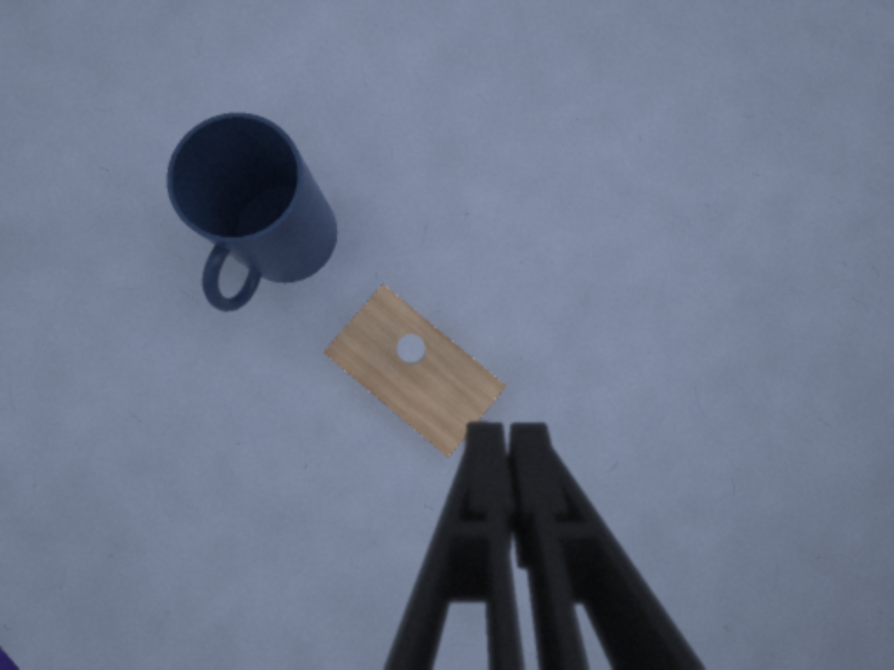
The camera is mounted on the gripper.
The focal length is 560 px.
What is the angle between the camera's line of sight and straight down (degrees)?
7 degrees
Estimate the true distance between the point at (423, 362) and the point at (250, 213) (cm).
18.2 cm
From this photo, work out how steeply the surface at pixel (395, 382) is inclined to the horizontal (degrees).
0 degrees
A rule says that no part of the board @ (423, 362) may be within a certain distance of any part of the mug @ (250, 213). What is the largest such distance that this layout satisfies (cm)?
4.7 cm
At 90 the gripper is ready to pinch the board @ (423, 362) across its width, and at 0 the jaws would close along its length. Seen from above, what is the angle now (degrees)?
39 degrees
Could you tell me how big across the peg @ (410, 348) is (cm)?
2.0 cm
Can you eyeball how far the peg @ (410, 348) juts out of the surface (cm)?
2.9 cm
